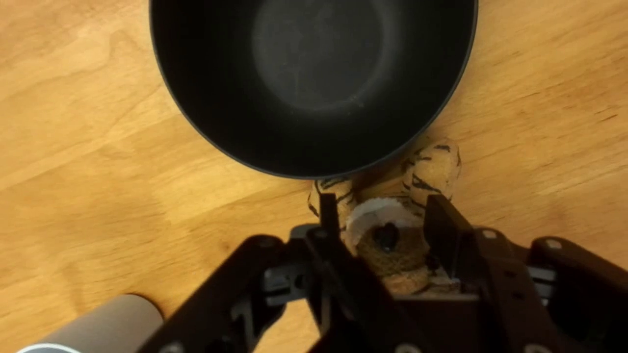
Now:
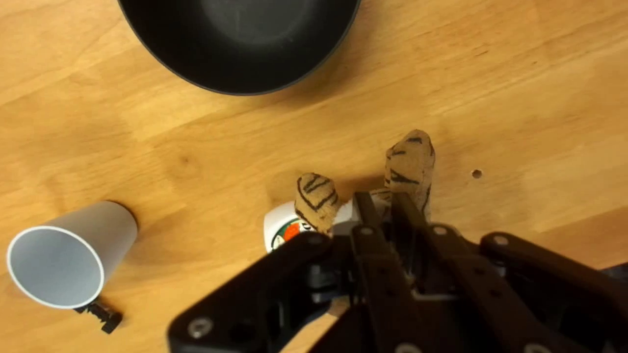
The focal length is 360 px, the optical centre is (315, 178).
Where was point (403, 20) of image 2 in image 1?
[502, 79]
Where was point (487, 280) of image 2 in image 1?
on the gripper
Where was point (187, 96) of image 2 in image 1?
[233, 172]
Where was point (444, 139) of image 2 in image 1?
[558, 225]
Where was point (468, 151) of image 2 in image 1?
[591, 241]
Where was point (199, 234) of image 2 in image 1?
hidden
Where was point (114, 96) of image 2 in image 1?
[148, 171]
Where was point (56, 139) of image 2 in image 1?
[79, 220]
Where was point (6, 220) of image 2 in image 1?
[15, 312]
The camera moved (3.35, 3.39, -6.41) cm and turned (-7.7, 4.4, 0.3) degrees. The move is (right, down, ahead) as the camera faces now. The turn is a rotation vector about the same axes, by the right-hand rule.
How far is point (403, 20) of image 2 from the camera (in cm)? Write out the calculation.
Same point in image 1: (502, 79)
Lens distortion: small
With the camera's turn undone = (502, 79) rotated by (7.7, -4.4, -0.3) degrees = (475, 28)
Parallax in x = 475 - 403 = 72 px
Pixels from centre = 475 - 315 = 160 px
Depth = (focal length * move right - pixels from centre * move ahead) / parallax = (360 * 3.35 - 160 * (-6.41)) / 72 = (1206 - (-1025.6)) / 72 = 2231.6 / 72 = 31.0 cm
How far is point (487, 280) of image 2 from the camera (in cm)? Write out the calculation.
Same point in image 1: it moves with the camera, so can't triangulate
Depth by eye: about 9.4 cm
